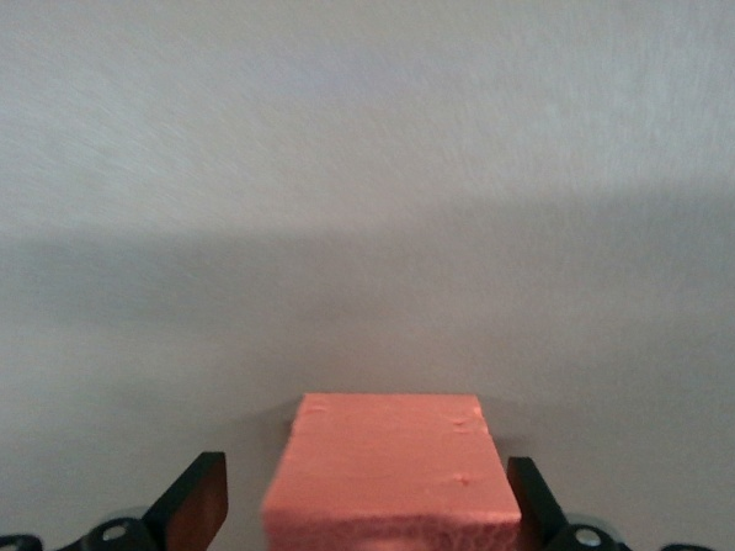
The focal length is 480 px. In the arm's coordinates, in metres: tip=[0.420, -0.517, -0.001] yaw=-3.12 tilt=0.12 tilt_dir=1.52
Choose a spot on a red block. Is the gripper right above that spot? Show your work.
Red block: pixel (392, 487)
Going straight down, the gripper lands at: (369, 468)
Offset right in the picture ≈ 0.011 m
Offset up in the picture ≈ 0.024 m, ignoring height (the point only appears below the landing spot because of the viewpoint)
Picture right, in the arm's axes = (cos(yaw), sin(yaw)) = (cos(-3.12), sin(-3.12)) = (-1.000, -0.022)
Picture up, in the arm's axes = (-sin(yaw), cos(yaw)) = (0.022, -1.000)
Move = offset right · picture right + offset up · picture up = 0.011 · (-1.000, -0.022) + 0.024 · (0.022, -1.000) = (-0.010, -0.024) m
Goal = tip + move = (0.420, -0.517) + (-0.010, -0.024) = (0.410, -0.541) m
Distance to move = √((-0.010)² + (-0.024)²) = 0.026 m
Lined up (within 0.02 m)? 0.026 ≥ 0.02, so no
